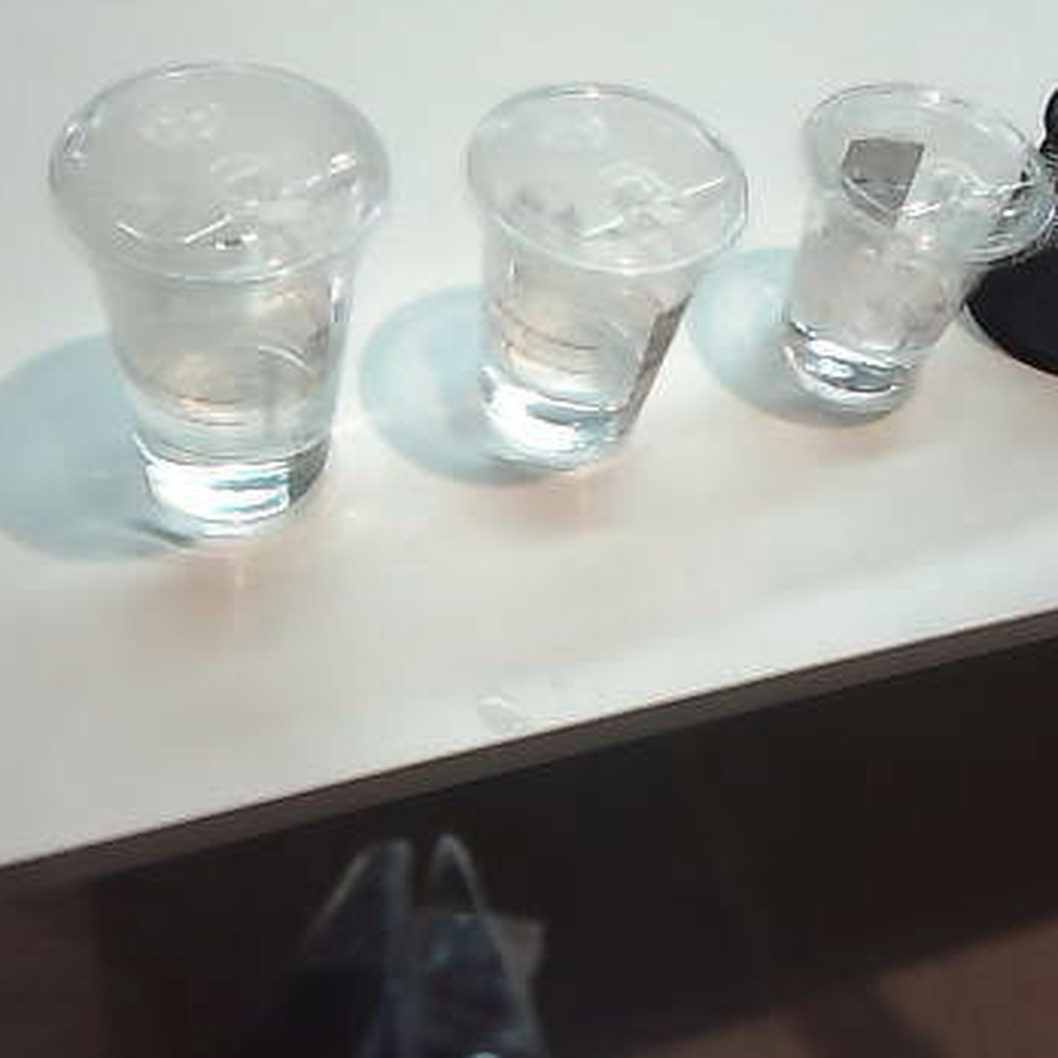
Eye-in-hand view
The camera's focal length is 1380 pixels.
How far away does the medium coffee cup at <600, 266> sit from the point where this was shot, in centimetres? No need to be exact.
44
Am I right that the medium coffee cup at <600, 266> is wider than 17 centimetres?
No.
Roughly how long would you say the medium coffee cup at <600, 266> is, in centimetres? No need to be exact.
13
